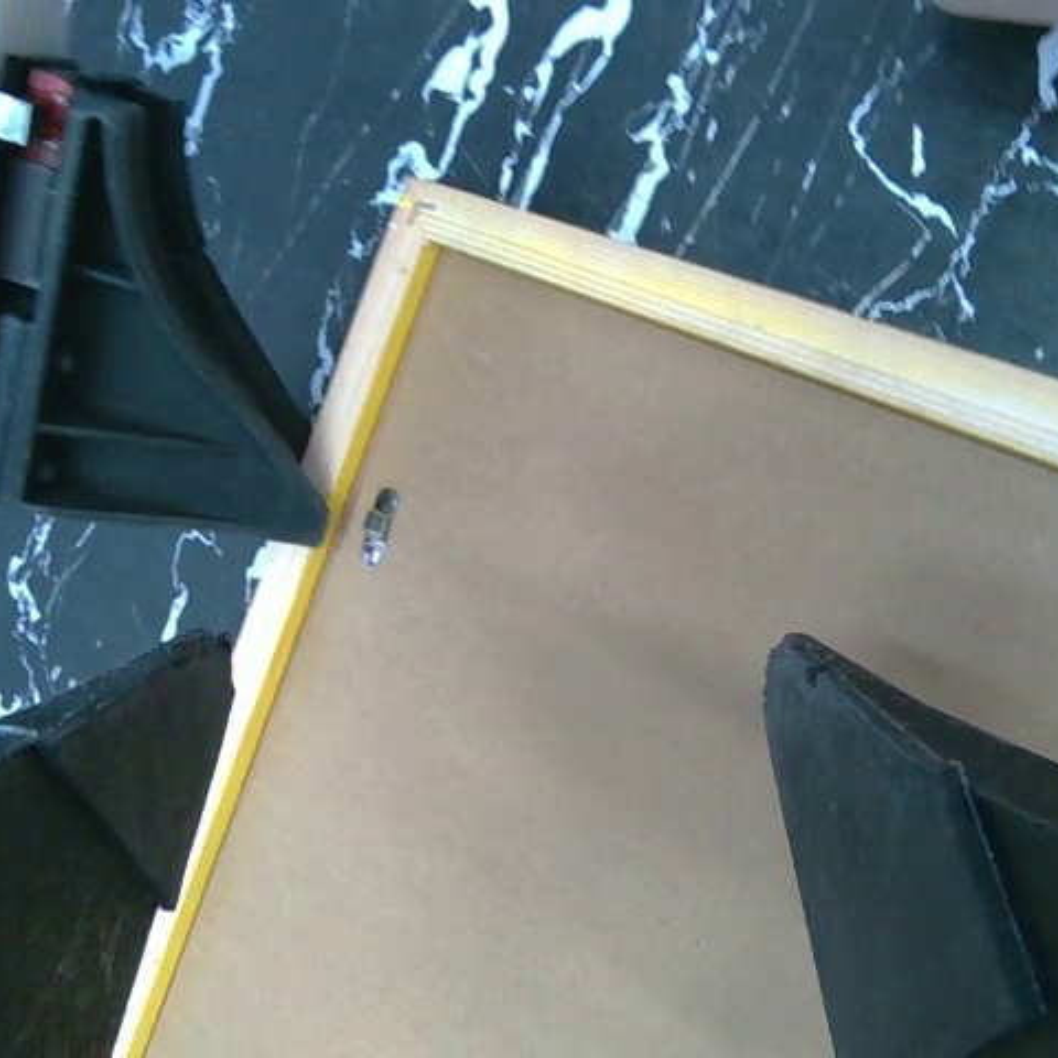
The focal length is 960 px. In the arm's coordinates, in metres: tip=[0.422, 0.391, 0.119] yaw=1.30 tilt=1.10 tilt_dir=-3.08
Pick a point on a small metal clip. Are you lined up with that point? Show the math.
Small metal clip: pixel (378, 519)
Where the gripper would land if it went straight down: (709, 654)
Gap right in the image ≈ -0.096 m
Gap up in the image ≈ 0.040 m
Image right, in the arm's axes = (cos(yaw), sin(yaw)) = (cos(1.30), sin(1.30)) = (0.267, 0.964)
Image up, in the arm's axes = (-sin(yaw), cos(yaw)) = (-0.964, 0.267)
Move = gap right × image right + gap up × image up = -0.096 × (0.267, 0.964) + 0.040 × (-0.964, 0.267) = (-0.064, -0.082) m
Goal = tip + move = (0.422, 0.391) + (-0.064, -0.082) = (0.358, 0.309) m
Distance to move = √((-0.064)² + (-0.082)²) = 0.104 m
Lined up (within 0.02 m)? 0.104 ≥ 0.02, so no
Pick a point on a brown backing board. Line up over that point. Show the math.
Brown backing board: pixel (501, 887)
Where the gripper would land if it went straight down: (709, 654)
Gap right in the image ≈ -0.060 m
Gap up in the image ≈ -0.059 m
Image right, in the arm's axes = (cos(yaw), sin(yaw)) = (cos(1.30), sin(1.30)) = (0.267, 0.964)
Image up, in the arm's axes = (-sin(yaw), cos(yaw)) = (-0.964, 0.267)
Move = gap right × image right + gap up × image up = -0.060 × (0.267, 0.964) + (-0.059) × (-0.964, 0.267) = (0.041, -0.074) m
Goal = tip + move = (0.422, 0.391) + (0.041, -0.074) = (0.463, 0.317) m
Distance to move = √(0.041² + (-0.074)²) = 0.085 m
Lined up before the move (within 0.02 m)? 0.085 ≥ 0.02, so no
